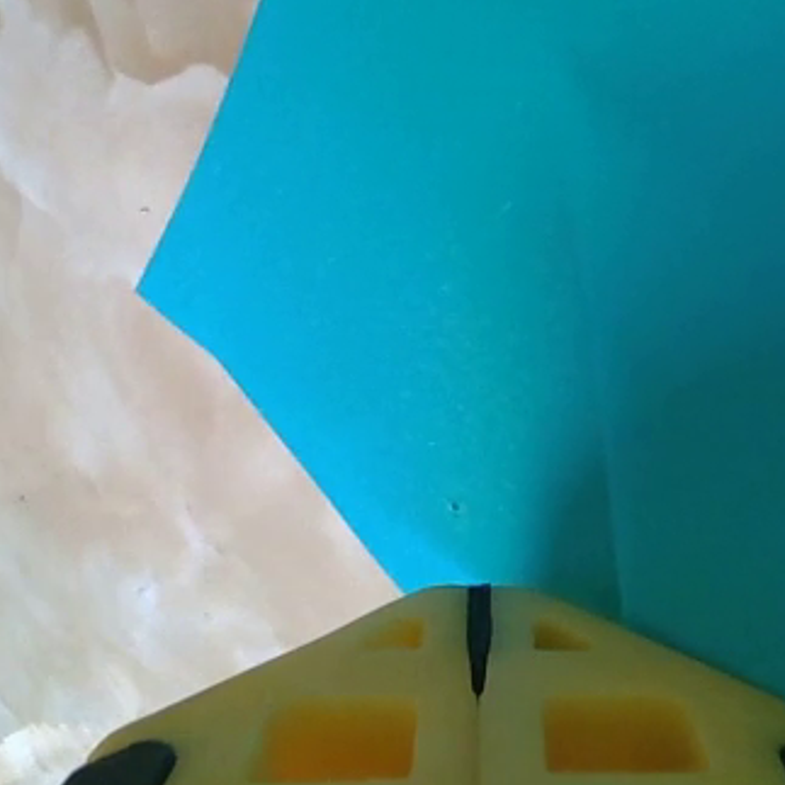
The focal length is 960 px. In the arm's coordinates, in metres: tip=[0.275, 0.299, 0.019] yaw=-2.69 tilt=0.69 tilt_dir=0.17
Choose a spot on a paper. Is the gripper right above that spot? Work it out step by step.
Paper: pixel (715, 217)
Spot straight below the gripper: (532, 598)
Error right in the picture: about 0.016 m
Error up in the picture: about 0.043 m
Picture right, in the arm's axes = (cos(yaw), sin(yaw)) = (cos(-2.69), sin(-2.69)) = (-0.900, -0.436)
Picture up, in the arm's axes = (-sin(yaw), cos(yaw)) = (0.436, -0.900)
Move = error right * picture right + error up * picture up = 0.016 * (-0.900, -0.436) + 0.043 * (0.436, -0.900) = (0.004, -0.046) m
Target = tip + move = (0.275, 0.299) + (0.004, -0.046) = (0.279, 0.253) m
Distance to move = sqrt(0.004^2 + (-0.046)^2) = 0.046 m
Lined up (within 0.02 m)? 0.046 >= 0.02, so no
